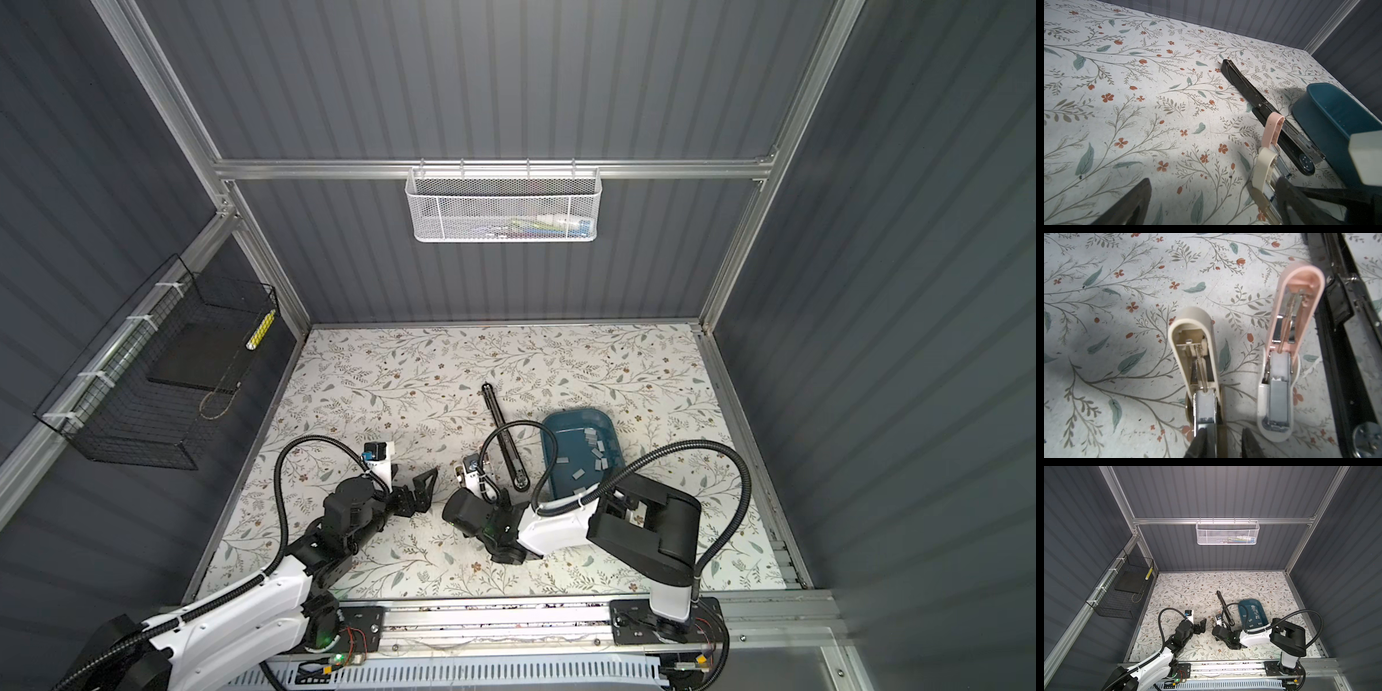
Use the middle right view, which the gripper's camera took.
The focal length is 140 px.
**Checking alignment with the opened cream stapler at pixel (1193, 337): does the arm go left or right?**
For the opened cream stapler at pixel (1193, 337), it's left.

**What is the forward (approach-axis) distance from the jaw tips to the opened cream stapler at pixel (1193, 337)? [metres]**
Still 0.011 m.

